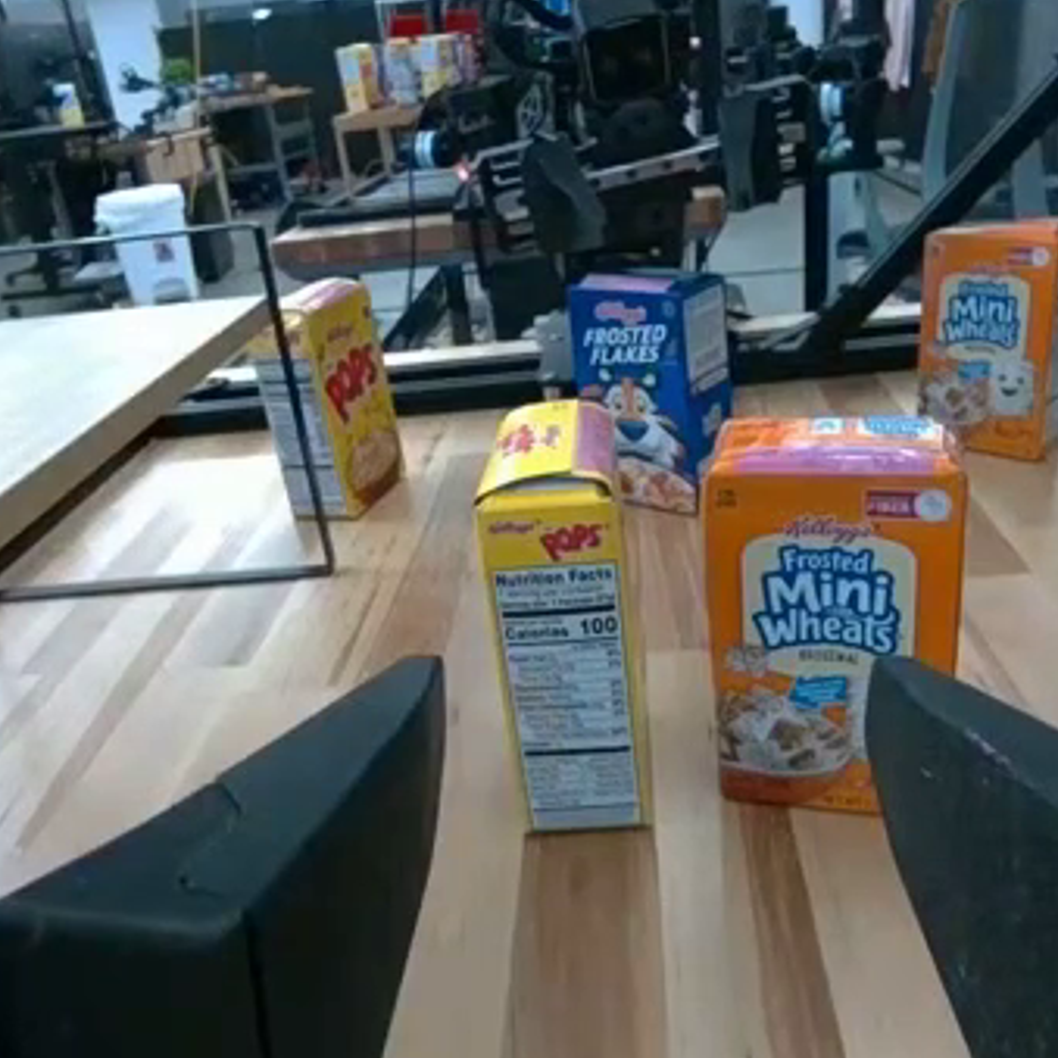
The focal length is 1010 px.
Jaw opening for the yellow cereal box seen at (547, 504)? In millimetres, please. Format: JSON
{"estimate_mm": 43}

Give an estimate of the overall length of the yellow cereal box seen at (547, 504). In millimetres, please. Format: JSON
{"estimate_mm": 139}

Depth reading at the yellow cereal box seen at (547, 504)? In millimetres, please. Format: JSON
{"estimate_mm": 286}

